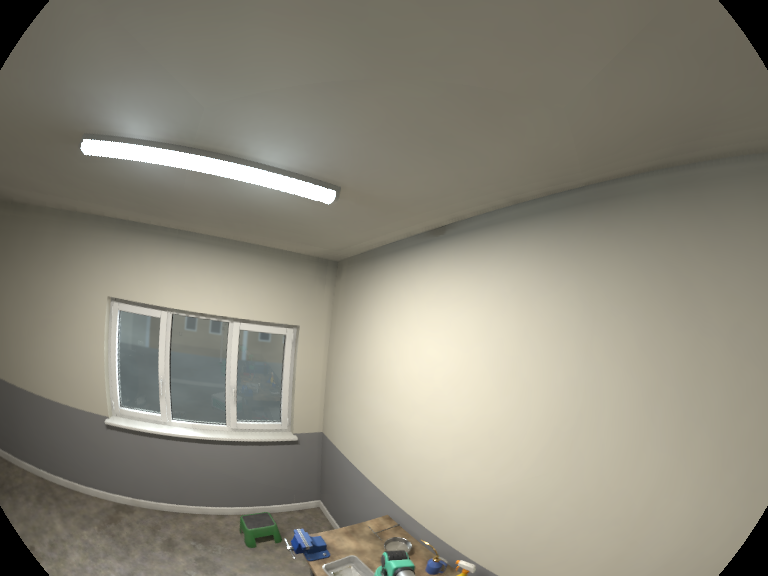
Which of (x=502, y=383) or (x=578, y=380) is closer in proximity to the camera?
(x=578, y=380)

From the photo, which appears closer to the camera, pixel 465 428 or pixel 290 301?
pixel 465 428

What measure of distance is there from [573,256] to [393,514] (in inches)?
69.01

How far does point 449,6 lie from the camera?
0.269 m

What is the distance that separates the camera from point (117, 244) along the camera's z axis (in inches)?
54.46

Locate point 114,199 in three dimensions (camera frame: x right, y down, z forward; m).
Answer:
(-1.779, -0.584, 1.034)

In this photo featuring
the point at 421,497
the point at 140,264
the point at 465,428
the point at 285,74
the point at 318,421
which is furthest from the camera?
the point at 318,421

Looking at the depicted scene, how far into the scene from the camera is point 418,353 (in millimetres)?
1391

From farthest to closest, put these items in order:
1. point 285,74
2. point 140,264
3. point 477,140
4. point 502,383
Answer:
point 140,264
point 502,383
point 477,140
point 285,74

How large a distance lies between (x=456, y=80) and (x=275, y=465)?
2.930 metres

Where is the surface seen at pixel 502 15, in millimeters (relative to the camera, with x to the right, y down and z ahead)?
(213, -490, 261)

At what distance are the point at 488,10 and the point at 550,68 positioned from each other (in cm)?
19.1

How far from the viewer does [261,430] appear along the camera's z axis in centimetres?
206.5

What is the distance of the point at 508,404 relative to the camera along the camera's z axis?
895 mm

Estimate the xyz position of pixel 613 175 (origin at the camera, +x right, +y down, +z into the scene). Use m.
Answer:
(0.791, -0.388, 0.616)

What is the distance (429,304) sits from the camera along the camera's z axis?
1.382 metres

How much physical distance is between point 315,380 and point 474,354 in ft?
5.631

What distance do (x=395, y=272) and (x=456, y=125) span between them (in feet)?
3.723

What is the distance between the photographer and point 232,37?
318 millimetres

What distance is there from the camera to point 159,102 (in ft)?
1.467

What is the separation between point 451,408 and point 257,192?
137.7 centimetres

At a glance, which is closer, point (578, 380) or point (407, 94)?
point (407, 94)

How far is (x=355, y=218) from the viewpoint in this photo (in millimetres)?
1405
